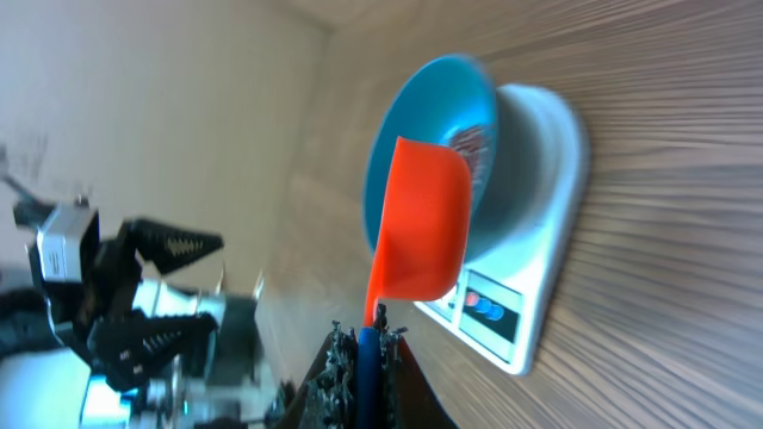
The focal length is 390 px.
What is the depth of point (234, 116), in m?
0.959
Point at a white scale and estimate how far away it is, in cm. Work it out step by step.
Location: (491, 309)
Edges: (469, 345), (563, 101)
Size in pixels = sqrt((563 - 469)^2 + (345 - 101)^2) = 261 px
Physical size ≈ 20.7 cm
Distance = focal length * physical size / size in pixels = 390 * 20.7 / 261 = 30.9 cm
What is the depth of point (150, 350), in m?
0.296
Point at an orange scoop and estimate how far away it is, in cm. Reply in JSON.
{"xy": [427, 197], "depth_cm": 13.0}
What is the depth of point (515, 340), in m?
0.283
